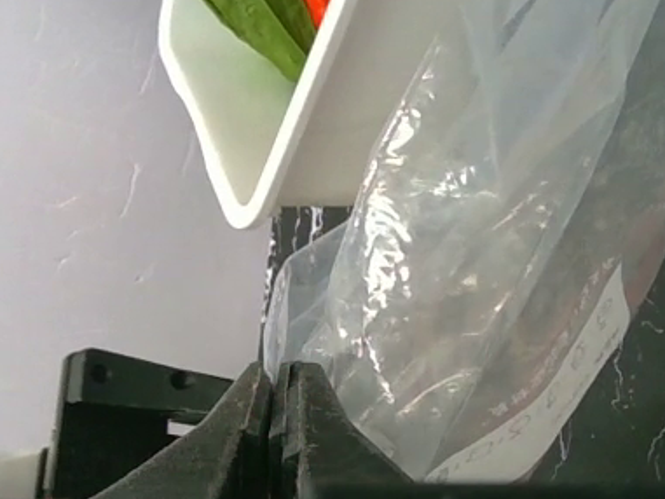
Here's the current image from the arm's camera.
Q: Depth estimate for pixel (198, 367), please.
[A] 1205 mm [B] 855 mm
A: [B]
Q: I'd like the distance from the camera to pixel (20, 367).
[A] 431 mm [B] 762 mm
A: [B]
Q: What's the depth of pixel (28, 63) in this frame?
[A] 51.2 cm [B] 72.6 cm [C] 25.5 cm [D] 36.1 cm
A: [B]
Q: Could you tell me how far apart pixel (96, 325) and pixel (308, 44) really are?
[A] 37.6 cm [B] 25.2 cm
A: [A]
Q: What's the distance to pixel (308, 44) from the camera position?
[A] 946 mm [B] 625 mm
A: [B]
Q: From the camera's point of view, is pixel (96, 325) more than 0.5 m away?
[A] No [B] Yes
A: [B]
